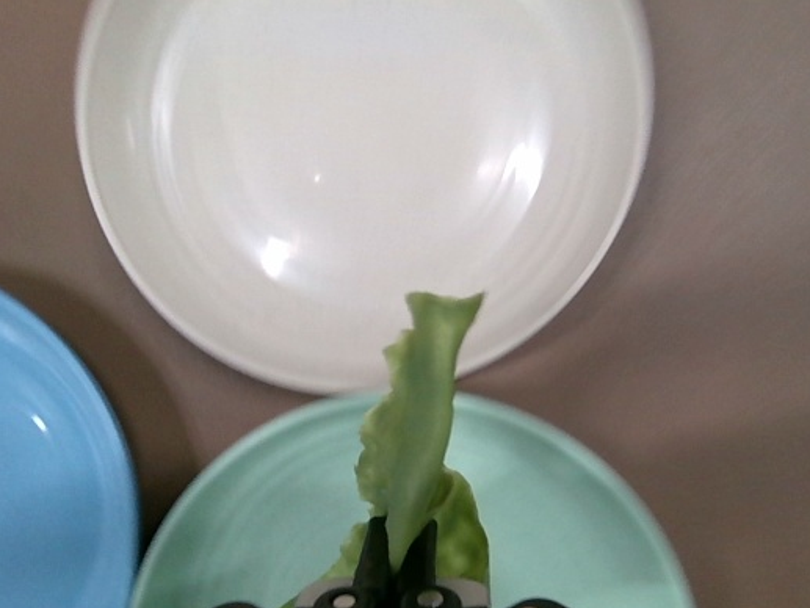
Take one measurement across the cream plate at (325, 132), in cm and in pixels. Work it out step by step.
Actual span ≈ 19.0 cm
Opposite edges: (85, 170), (640, 170)
Apparent span = 640 - 85 = 555 px
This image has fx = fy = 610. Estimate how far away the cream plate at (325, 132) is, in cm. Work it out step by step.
Depth = focal length × actual span / apparent span = 610 × 19.0 / 555 = 20.9 cm
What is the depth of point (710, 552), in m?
0.225
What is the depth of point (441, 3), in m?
0.223
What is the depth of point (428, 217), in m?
0.225
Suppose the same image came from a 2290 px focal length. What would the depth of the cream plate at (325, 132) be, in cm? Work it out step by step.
Depth = focal length × actual span / apparent span = 2290 × 19.0 / 555 = 78.4 cm
